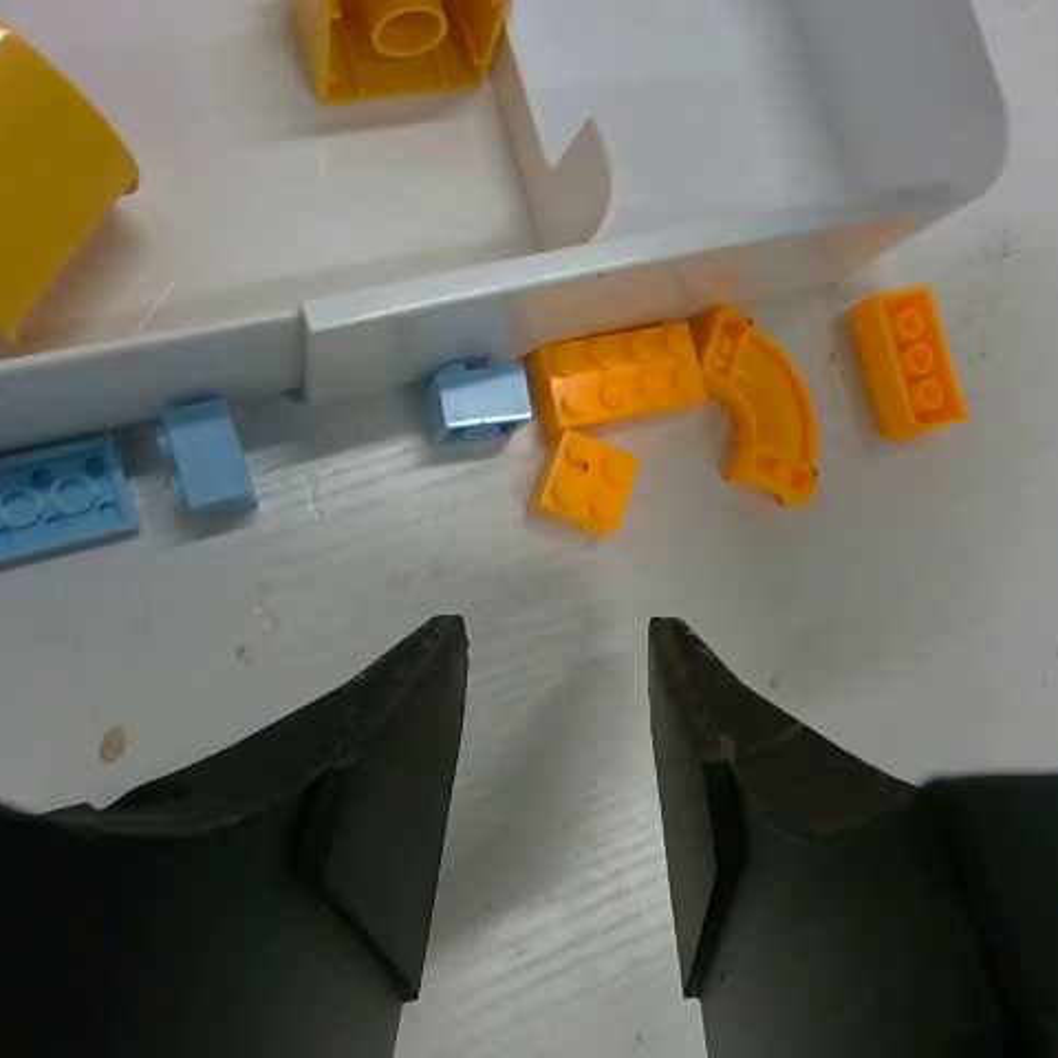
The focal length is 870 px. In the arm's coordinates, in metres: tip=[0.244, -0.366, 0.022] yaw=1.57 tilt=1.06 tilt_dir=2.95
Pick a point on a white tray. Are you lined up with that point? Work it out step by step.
White tray: at (657, 159)
Spot straight below the gripper: (541, 638)
Gap right in the image ≈ 0.024 m
Gap up in the image ≈ 0.101 m
Image right, in the arm's axes = (cos(yaw), sin(yaw)) = (cos(1.57), sin(1.57)) = (0.001, 1.000)
Image up, in the arm's axes = (-sin(yaw), cos(yaw)) = (-1.000, 0.001)
Move = gap right · image right + gap up · image up = 0.024 · (0.001, 1.000) + 0.101 · (-1.000, 0.001) = (-0.101, 0.024) m
Goal = tip + move = (0.244, -0.366) + (-0.101, 0.024) = (0.143, -0.342) m
Length of the move = √((-0.101)² + 0.024²) = 0.104 m
Lined up (within 0.02 m)? 0.104 ≥ 0.02, so no
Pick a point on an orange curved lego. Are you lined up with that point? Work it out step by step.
Orange curved lego: at (752, 375)
Spot straight below the gripper: (541, 638)
Gap right in the image ≈ 0.044 m
Gap up in the image ≈ 0.055 m
Image right, in the arm's axes = (cos(yaw), sin(yaw)) = (cos(1.57), sin(1.57)) = (0.001, 1.000)
Image up, in the arm's axes = (-sin(yaw), cos(yaw)) = (-1.000, 0.001)
Move = gap right · image right + gap up · image up = 0.044 · (0.001, 1.000) + 0.055 · (-1.000, 0.001) = (-0.055, 0.044) m
Goal = tip + move = (0.244, -0.366) + (-0.055, 0.044) = (0.189, -0.322) m
Length of the move = √((-0.055)² + 0.044²) = 0.070 m
Lined up (within 0.02 m)? 0.070 ≥ 0.02, so no
